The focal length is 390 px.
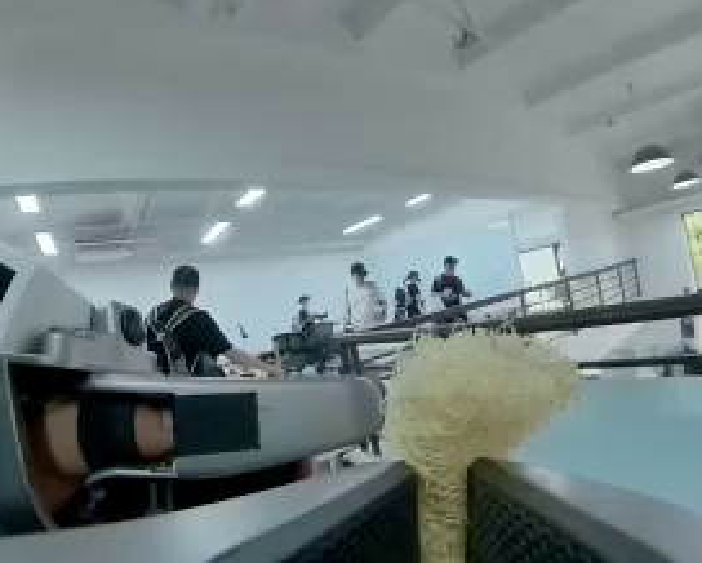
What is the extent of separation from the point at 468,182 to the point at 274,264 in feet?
11.34

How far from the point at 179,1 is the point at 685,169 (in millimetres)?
7683

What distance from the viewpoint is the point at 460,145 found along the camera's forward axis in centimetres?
411.3

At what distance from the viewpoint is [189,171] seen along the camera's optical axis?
102.50 inches

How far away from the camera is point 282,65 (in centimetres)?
294.7

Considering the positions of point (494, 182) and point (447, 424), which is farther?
point (494, 182)

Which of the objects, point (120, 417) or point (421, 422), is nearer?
point (421, 422)

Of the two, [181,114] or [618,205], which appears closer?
[181,114]

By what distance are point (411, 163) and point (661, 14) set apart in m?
3.38

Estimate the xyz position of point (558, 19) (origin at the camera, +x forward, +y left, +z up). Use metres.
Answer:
(3.184, -2.043, 2.780)

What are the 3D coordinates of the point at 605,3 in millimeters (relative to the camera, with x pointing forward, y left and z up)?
(2875, -2447, 2888)

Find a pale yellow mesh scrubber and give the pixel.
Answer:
(455, 466)

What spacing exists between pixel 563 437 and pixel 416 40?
3769 millimetres

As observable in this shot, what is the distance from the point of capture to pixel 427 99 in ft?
12.54

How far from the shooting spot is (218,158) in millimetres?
2709

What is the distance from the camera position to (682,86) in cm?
385.0

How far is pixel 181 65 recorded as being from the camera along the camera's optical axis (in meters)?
2.53

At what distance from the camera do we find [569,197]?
5386 mm
